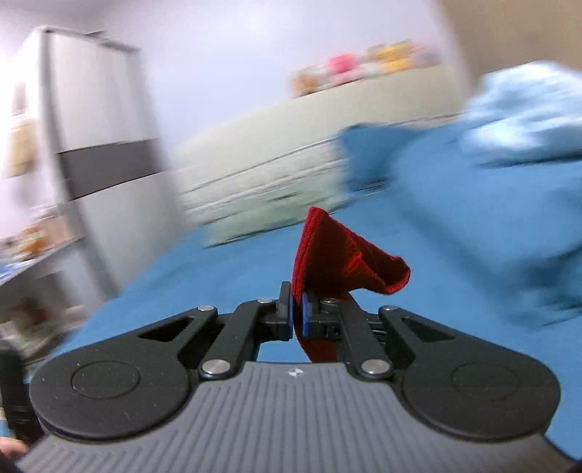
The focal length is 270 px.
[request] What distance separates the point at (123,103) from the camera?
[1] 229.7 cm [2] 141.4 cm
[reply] 2
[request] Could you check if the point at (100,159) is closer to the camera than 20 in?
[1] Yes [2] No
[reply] 2
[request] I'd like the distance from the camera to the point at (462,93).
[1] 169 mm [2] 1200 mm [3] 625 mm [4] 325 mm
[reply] 2
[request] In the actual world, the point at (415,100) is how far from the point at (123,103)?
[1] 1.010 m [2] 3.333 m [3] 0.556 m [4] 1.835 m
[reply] 4
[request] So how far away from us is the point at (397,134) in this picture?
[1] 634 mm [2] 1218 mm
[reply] 2
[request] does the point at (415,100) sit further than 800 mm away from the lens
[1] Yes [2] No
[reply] 1
